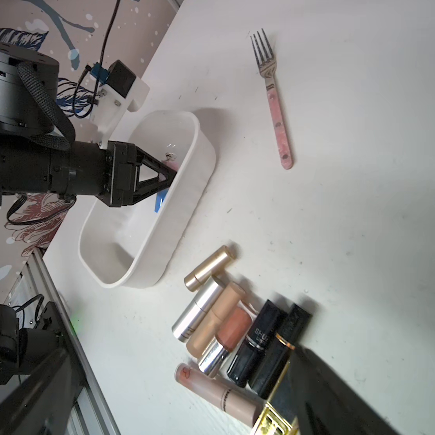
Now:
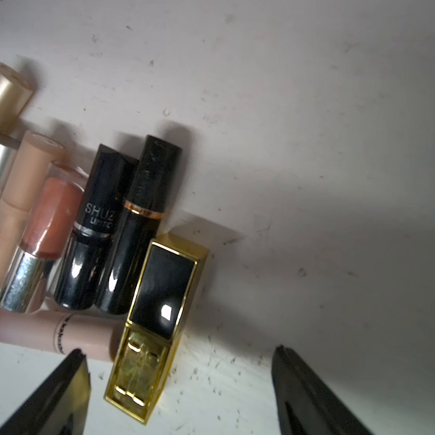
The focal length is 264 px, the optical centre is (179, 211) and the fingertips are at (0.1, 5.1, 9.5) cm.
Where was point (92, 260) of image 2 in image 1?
[252, 360]
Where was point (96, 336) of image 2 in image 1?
[245, 407]
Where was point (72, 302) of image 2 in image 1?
[236, 380]
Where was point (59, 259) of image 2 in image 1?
[233, 352]
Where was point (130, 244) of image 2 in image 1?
[276, 359]
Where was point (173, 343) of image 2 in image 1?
[292, 429]
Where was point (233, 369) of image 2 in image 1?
out of view
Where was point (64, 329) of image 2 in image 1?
[228, 396]
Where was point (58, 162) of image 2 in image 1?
[242, 300]
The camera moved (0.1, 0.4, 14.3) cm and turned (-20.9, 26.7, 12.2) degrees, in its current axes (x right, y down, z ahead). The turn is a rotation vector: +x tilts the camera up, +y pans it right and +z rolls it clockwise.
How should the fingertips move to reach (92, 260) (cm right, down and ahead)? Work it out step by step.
In image 1: (252, 360)
Lens distortion: small, but non-square pixels can throw off triangulation
Depth ≈ 12.7 cm
Right of the camera ≈ -4.2 cm
Down from the camera ≈ 2.2 cm
Offset = (right, down, depth) − fingertips = (-4.2, 2.2, 12.7) − (0.1, 5.1, 9.5) = (-4.3, -2.9, 3.2) cm
Between the fingers? no
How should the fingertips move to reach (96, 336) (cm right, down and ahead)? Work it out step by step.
In image 1: (245, 407)
Lens distortion: small, but non-square pixels can throw off triangulation
Depth ≈ 12.7 cm
Right of the camera ≈ -4.0 cm
Down from the camera ≈ 5.6 cm
Offset = (right, down, depth) − fingertips = (-4.0, 5.6, 12.7) − (0.1, 5.1, 9.5) = (-4.1, 0.5, 3.2) cm
Between the fingers? no
